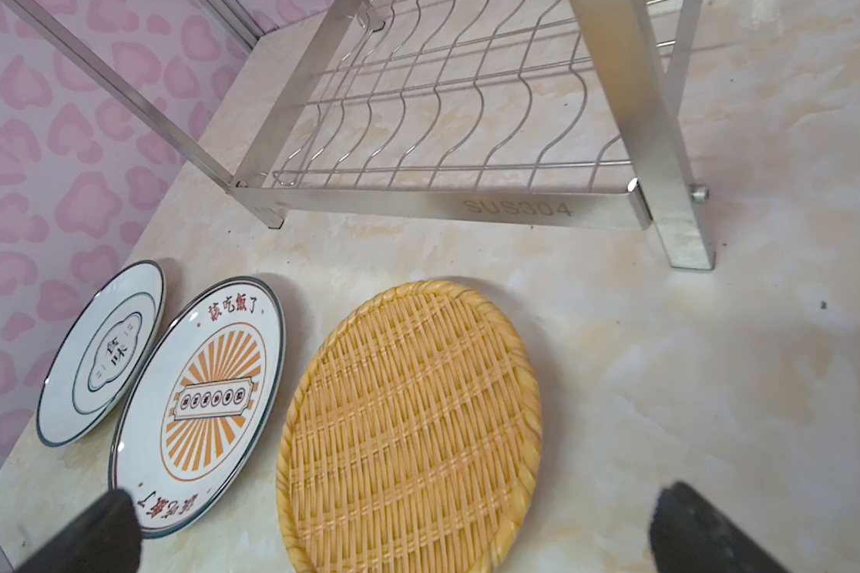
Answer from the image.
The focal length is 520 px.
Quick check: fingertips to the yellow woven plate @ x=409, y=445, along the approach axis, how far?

0.156 metres

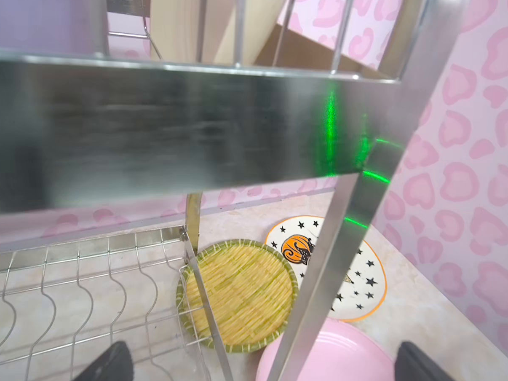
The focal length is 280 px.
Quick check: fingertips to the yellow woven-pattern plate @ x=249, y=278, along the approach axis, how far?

0.285 metres

